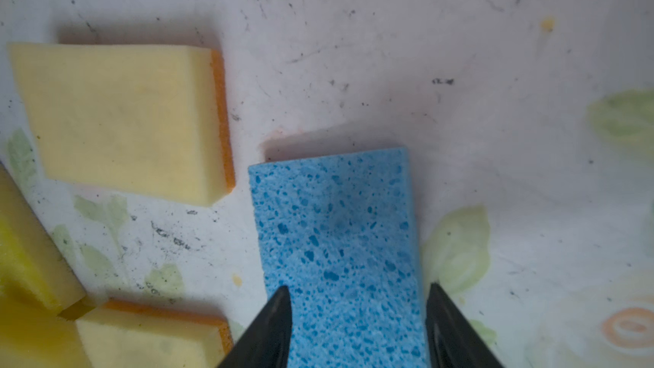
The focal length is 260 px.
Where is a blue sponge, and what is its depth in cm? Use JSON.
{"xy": [334, 209], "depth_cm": 11.2}
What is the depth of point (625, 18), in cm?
8.5
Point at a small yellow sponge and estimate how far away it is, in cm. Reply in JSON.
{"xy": [125, 108], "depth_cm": 12.2}
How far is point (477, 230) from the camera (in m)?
0.12
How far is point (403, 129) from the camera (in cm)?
11.3
